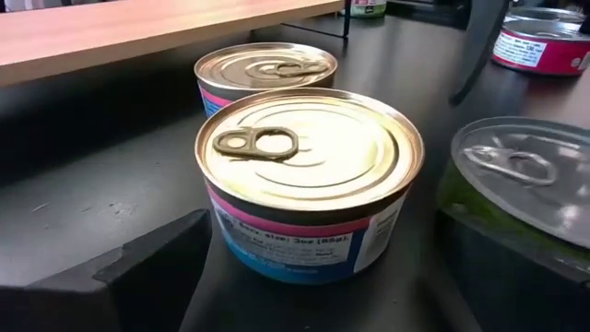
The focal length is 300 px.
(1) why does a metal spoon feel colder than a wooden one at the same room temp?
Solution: Metal conducts heat away from your hand faster than wood does.
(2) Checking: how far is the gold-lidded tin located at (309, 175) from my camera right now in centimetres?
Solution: 9.5 centimeters.
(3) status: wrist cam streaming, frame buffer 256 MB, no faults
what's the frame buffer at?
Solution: 256 MB
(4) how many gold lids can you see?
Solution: Two
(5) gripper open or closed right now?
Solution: Open
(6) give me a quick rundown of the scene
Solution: Several pull-tab cans are standing on a black surface, with a gold-topped one in the middle and a silver-topped one to the right. A light wood board runs across the upper left, and there are more cans in the background. Dark gripper fingers show at the bottom edge.
